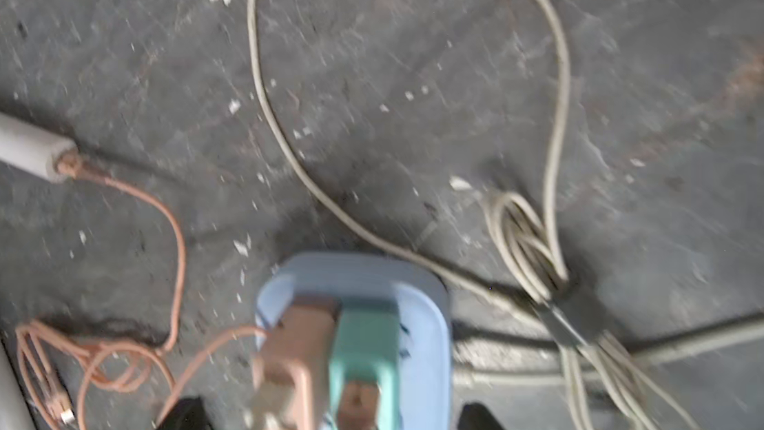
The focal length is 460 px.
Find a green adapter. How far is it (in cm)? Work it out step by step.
Pixel: (367, 340)
Edges: (329, 378), (398, 380)
Size in pixels = √((398 - 329)² + (380 - 378)²) = 69 px
Physical size ≈ 2.7 cm
Distance = focal length × physical size / size in pixels = 460 × 2.7 / 69 = 18.0 cm
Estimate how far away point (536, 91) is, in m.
0.20
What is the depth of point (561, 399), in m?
0.23
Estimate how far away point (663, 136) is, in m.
0.20
